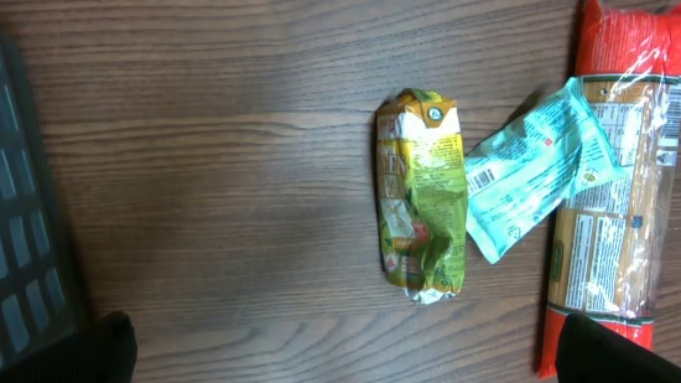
What is the depth value of pixel (581, 264)?
A) 0.310 m B) 0.668 m
Answer: A) 0.310 m
What's the distance between pixel (447, 228) and pixel (24, 206)?
A) 0.404 m B) 0.249 m
Answer: B) 0.249 m
Give me the range from the camera to pixel (451, 177).
A) 0.061 m B) 0.260 m C) 0.126 m
Answer: B) 0.260 m
How far does the camera sit from pixel (447, 228)?
A) 0.552 m B) 0.260 m
Answer: B) 0.260 m
